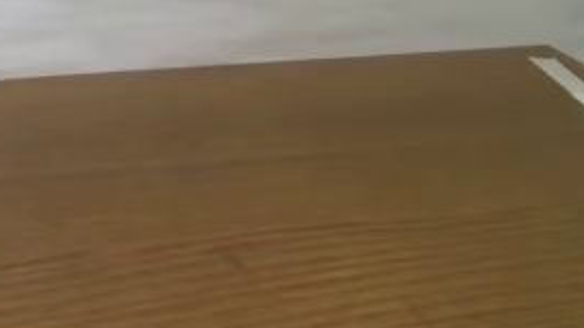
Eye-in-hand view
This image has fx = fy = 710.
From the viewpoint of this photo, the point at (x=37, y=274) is 376 millimeters away.
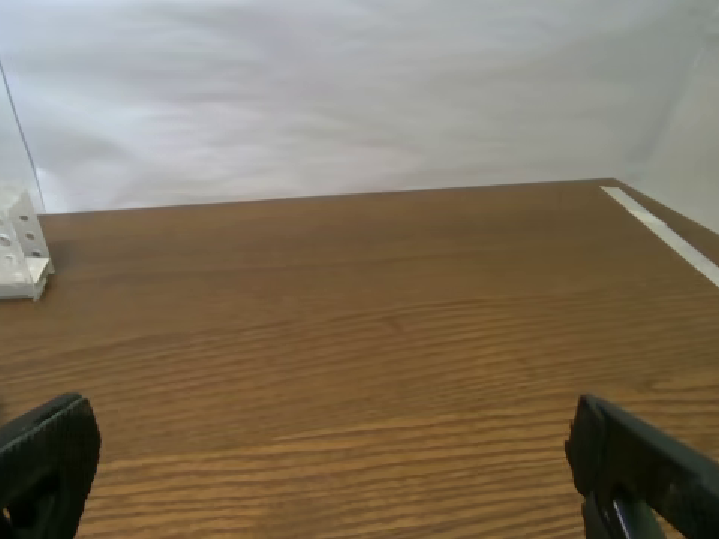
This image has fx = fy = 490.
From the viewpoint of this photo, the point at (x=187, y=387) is 340 millimeters away.
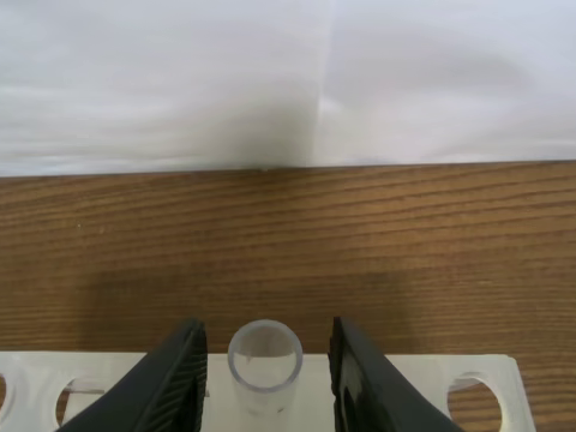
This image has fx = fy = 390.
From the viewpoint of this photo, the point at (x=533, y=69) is 212 millimeters away.
